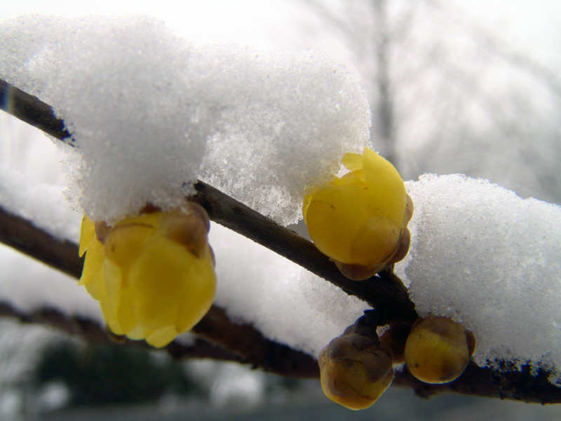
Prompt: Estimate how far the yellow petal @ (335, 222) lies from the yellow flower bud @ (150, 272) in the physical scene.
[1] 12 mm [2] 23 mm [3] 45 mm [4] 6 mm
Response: [2] 23 mm

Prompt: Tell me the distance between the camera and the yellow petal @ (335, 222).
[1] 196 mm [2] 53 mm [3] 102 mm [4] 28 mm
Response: [2] 53 mm

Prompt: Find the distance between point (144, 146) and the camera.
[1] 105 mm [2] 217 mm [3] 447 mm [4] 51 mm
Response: [4] 51 mm

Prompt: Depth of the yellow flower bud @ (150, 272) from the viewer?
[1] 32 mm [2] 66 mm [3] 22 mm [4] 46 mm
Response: [4] 46 mm

